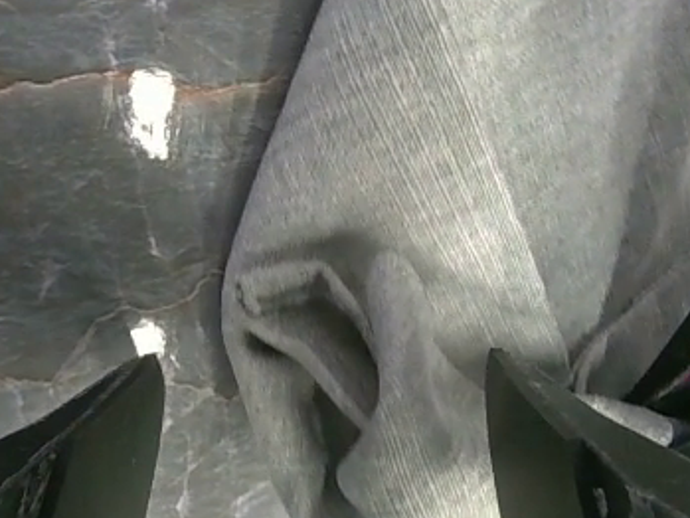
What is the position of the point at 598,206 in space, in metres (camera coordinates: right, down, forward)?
(0.071, -0.015, 0.218)

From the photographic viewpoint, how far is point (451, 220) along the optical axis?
0.181 m

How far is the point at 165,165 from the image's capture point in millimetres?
149

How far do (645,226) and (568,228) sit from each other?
33 mm

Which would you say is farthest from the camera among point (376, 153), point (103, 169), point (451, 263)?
point (451, 263)

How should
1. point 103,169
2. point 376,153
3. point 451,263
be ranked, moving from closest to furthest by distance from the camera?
point 103,169, point 376,153, point 451,263

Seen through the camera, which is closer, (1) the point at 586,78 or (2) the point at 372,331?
(2) the point at 372,331

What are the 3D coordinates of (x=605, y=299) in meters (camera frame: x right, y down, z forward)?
(0.078, 0.012, 0.232)

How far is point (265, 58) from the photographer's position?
0.503 ft

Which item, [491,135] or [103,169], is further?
[491,135]

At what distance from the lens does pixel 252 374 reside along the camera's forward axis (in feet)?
0.540

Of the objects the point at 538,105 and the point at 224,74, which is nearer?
the point at 224,74

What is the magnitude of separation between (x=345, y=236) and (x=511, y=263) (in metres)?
0.050

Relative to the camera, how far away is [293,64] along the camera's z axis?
152 mm

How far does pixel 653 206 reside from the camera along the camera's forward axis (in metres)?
0.231

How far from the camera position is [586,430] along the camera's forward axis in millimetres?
104

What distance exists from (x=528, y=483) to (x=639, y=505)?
39 mm

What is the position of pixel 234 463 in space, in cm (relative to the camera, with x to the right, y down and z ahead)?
(-2.6, 4.8, 17.9)

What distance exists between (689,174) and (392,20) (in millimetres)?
126

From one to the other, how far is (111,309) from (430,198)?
73 millimetres

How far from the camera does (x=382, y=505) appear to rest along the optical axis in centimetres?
15.9

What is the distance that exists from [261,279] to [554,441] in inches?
3.00

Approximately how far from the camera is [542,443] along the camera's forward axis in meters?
0.109
